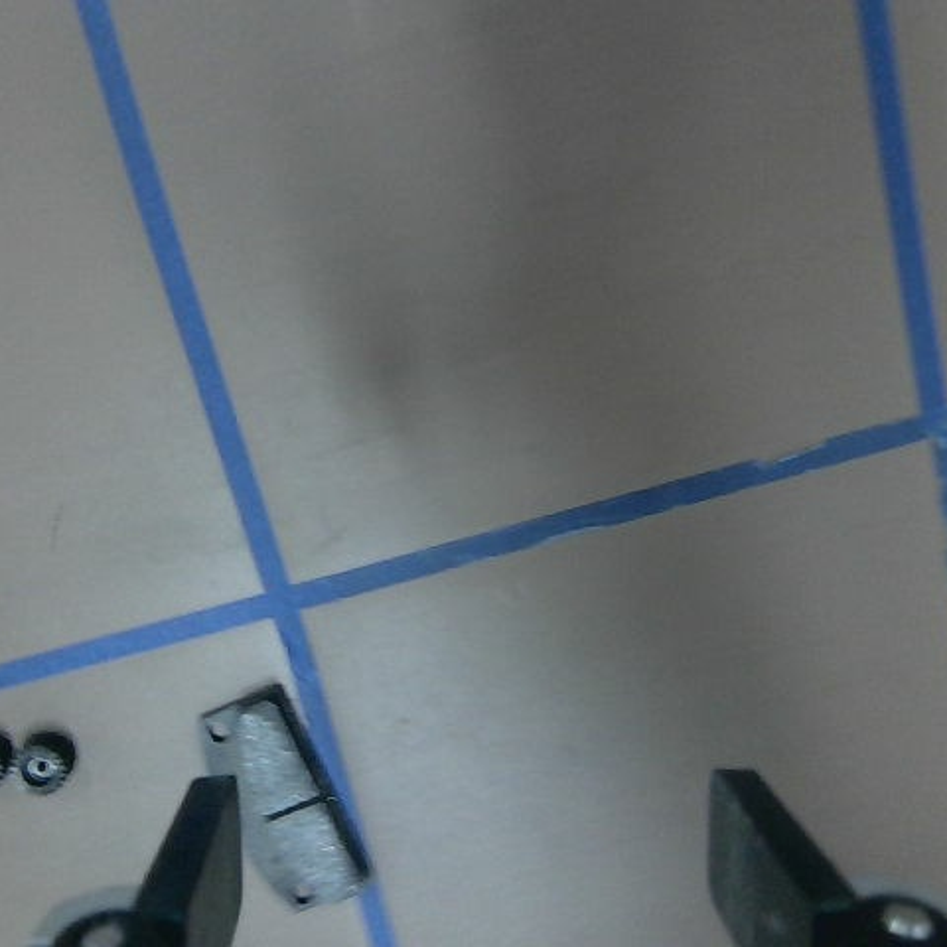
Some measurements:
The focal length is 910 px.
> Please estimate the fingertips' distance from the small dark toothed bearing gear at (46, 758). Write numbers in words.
twenty-four centimetres
